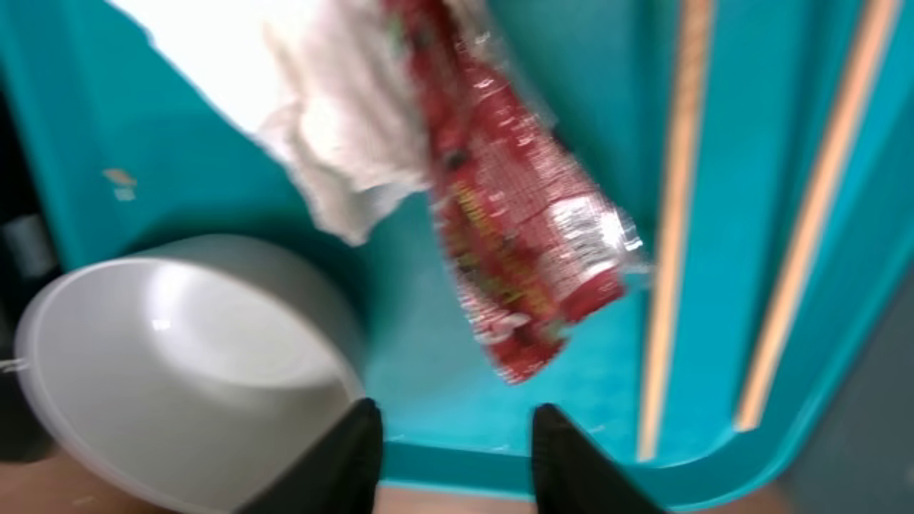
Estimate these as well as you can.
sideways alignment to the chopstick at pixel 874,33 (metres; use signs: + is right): 0.11
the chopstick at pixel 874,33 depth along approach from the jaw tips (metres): 0.06
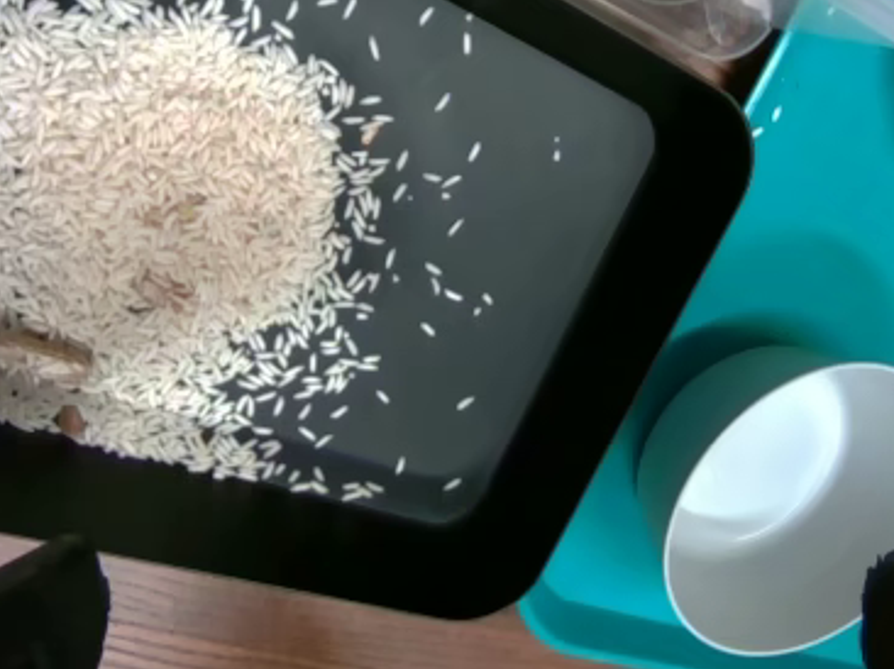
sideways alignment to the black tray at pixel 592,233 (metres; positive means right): 0.04
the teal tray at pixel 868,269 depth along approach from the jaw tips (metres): 0.22
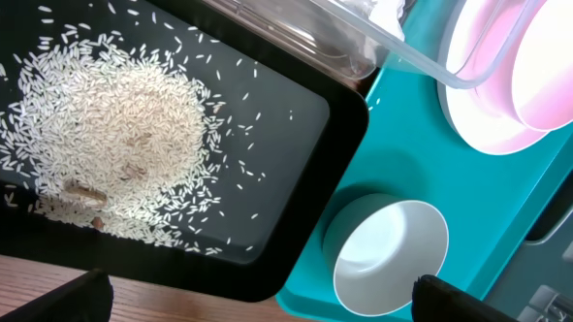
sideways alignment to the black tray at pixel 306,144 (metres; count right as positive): 0.04
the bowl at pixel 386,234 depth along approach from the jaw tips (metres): 0.20
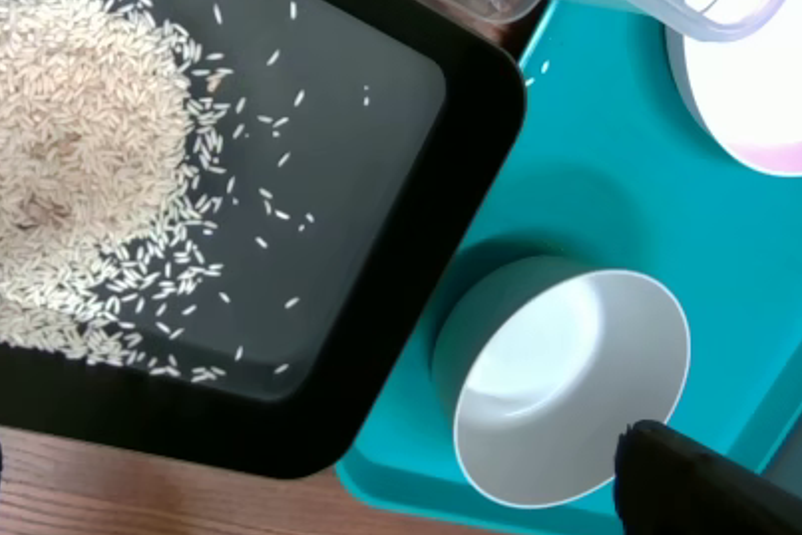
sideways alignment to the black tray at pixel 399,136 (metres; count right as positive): 0.04
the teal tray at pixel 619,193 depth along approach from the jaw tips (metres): 0.22
